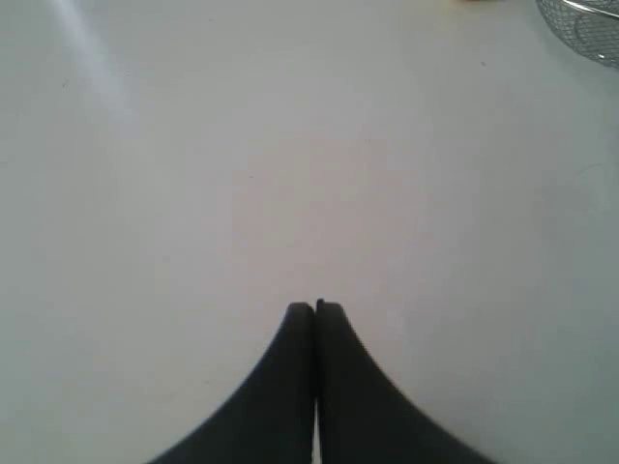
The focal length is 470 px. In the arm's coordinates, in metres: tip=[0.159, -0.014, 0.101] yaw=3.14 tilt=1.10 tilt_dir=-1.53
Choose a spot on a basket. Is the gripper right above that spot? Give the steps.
Basket: at (590, 24)
Where the gripper would land: (333, 459)
Offset right in the image ~ 0.199 m
Offset up in the image ~ 0.276 m
Image right, in the arm's axes = (cos(yaw), sin(yaw)) = (cos(3.14), sin(3.14)) = (-1.000, 0.002)
Image up, in the arm's axes = (-sin(yaw), cos(yaw)) = (-0.002, -1.000)
Move = offset right * image right + offset up * image up = 0.199 * (-1.000, 0.002) + 0.276 * (-0.002, -1.000) = (-0.200, -0.276) m
New position = tip + move = (0.159, -0.014) + (-0.200, -0.276) = (-0.041, -0.290) m
Distance to move = sqrt((-0.200)**2 + (-0.276)**2) = 0.341 m
Lined up (within 0.02 m)? 0.341 >= 0.02, so no
